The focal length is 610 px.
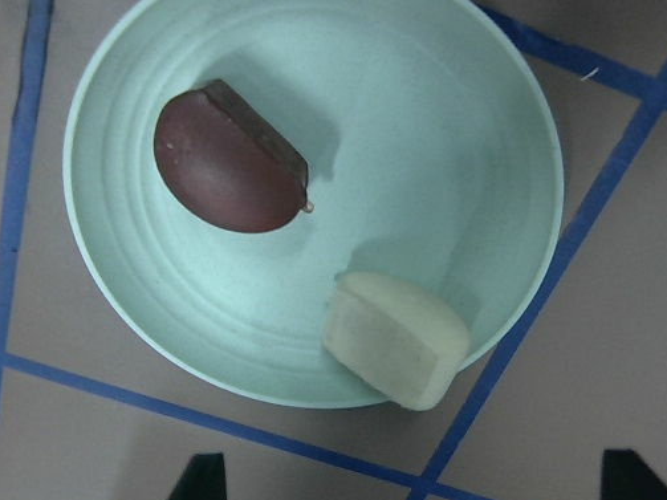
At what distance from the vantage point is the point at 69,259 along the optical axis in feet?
0.969

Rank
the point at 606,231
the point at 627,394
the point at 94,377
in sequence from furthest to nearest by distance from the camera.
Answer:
1. the point at 94,377
2. the point at 627,394
3. the point at 606,231

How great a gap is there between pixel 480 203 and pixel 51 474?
289 millimetres

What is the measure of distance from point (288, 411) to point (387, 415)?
0.174ft

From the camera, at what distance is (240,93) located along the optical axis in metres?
0.249

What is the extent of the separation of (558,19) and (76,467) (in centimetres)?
34.1

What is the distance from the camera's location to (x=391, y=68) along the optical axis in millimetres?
240

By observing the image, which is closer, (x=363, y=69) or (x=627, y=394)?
(x=363, y=69)

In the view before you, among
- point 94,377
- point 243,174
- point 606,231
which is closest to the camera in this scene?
point 243,174

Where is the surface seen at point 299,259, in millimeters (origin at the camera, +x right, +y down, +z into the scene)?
(-16, 4, 283)

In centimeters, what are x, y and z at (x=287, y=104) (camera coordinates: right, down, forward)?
(-1.9, -5.9, 25.0)

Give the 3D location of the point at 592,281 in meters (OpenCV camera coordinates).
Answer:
(0.120, 0.015, 0.279)

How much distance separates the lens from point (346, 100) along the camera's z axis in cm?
24.8

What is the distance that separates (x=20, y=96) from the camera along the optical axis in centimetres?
26.1

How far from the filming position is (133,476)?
359mm

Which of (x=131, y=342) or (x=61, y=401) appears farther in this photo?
(x=61, y=401)

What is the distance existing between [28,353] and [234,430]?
4.44 inches

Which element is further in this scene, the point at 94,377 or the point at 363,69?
the point at 94,377

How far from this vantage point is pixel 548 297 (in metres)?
0.285

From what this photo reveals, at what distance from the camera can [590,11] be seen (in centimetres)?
22.7

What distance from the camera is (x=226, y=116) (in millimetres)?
222

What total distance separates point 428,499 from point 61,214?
0.248 metres

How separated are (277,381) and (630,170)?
185mm
